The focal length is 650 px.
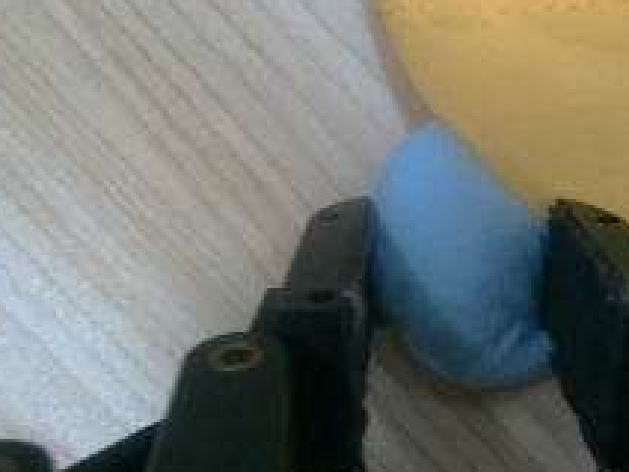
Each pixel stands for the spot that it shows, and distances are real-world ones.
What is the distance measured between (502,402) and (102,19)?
0.345 ft

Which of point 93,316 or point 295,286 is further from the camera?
point 93,316

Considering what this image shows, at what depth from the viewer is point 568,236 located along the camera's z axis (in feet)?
0.277

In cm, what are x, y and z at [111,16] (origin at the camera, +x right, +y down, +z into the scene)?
(-3.9, -4.3, 13.2)

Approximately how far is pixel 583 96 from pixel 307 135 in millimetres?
52

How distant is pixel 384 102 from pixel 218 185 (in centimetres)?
3.5

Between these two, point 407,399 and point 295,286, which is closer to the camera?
point 295,286

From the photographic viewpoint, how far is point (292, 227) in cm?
11.8

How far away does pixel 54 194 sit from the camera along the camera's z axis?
4.83 inches

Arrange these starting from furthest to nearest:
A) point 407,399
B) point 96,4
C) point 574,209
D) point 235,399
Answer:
point 96,4 > point 407,399 > point 574,209 > point 235,399

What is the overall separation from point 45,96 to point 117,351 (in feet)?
0.167

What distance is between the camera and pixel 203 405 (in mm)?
63

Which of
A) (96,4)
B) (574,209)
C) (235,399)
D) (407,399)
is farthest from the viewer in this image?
(96,4)

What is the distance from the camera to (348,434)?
2.91 inches

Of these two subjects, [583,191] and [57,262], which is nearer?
[583,191]

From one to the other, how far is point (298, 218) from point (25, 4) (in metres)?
0.070

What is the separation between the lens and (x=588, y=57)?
0.120m

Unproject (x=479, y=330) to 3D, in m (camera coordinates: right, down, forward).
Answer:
(0.023, 0.013, 0.088)

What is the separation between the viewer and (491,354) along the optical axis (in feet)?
0.298

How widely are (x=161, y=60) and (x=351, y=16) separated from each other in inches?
1.50

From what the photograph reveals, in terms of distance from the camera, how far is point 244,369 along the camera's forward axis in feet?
0.223

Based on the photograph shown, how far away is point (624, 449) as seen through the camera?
2.78 inches

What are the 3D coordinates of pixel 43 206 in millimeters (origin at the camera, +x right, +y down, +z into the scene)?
(-48, -5, 122)
